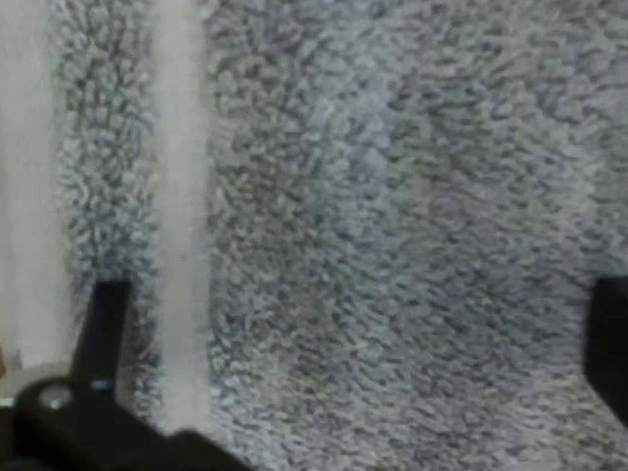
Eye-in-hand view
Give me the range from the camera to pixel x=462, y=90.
About 16.7 centimeters.
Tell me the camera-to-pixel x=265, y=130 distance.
Maybe 16.6 centimeters.
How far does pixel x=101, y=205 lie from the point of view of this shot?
About 17.0 centimeters from the camera.
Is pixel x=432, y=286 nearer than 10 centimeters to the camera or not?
No
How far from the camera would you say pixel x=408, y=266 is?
It's about 18.0 centimeters away.
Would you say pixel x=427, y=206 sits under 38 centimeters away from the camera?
Yes
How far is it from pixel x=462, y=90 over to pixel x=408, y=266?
I'd say 3.8 centimeters.
